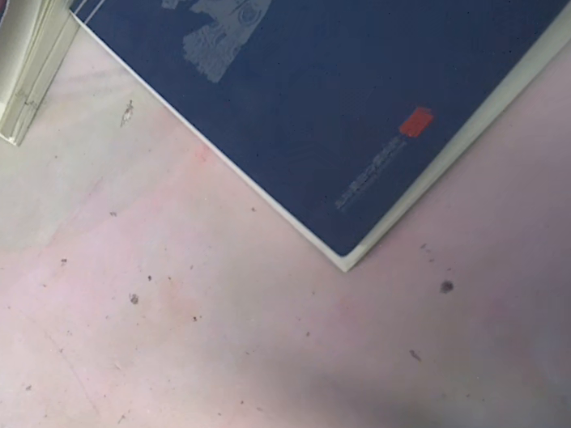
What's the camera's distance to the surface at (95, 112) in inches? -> Approximately 7.8 inches.
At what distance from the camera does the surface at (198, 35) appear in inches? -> Its depth is about 7.4 inches.
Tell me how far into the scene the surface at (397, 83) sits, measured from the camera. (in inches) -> It's about 6.8 inches away.
